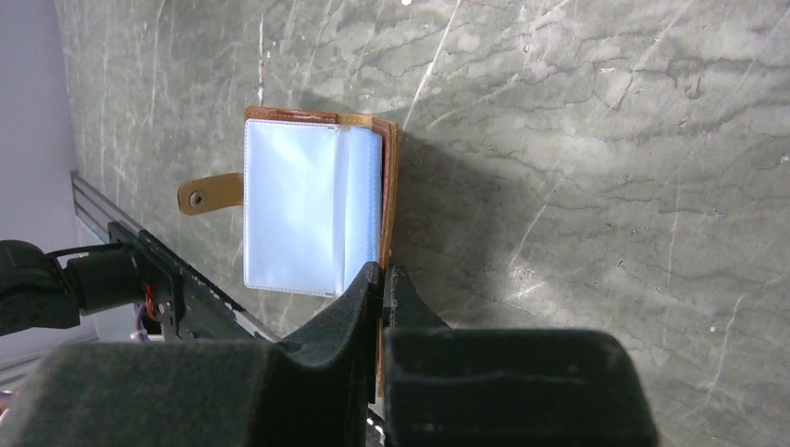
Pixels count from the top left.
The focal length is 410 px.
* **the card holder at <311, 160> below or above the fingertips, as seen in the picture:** above
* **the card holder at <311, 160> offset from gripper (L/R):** left by 40 mm
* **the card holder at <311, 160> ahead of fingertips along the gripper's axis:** 73 mm
